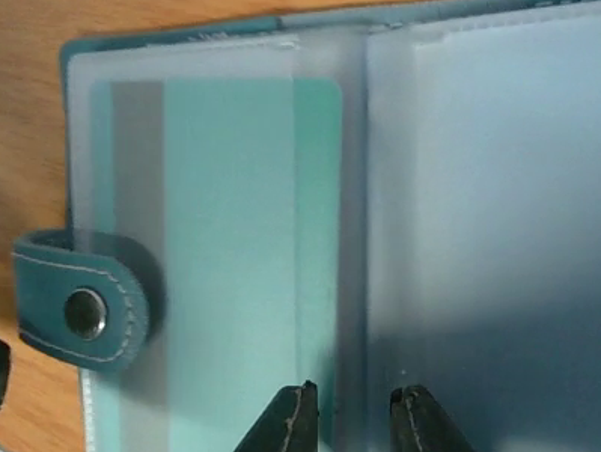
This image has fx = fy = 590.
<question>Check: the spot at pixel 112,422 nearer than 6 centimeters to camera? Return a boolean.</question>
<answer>false</answer>
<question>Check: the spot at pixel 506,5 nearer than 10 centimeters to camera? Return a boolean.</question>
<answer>true</answer>
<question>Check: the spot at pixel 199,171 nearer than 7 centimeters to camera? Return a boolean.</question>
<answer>false</answer>
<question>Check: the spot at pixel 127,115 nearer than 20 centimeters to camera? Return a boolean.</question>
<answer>true</answer>
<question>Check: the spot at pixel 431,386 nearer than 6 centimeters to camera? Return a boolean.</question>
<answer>false</answer>
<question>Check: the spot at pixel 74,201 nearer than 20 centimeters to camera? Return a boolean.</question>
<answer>true</answer>
